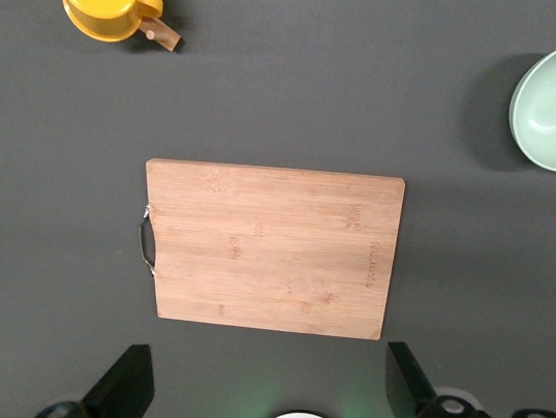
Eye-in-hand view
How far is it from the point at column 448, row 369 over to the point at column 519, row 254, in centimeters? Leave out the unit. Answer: 20.3
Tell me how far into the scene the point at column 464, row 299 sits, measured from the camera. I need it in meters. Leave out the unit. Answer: 0.540
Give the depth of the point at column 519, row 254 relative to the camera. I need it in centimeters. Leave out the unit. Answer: 51.1
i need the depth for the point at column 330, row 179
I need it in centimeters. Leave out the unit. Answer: 50.1
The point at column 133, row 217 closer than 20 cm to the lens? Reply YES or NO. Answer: NO
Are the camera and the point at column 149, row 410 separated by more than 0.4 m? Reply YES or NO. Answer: YES
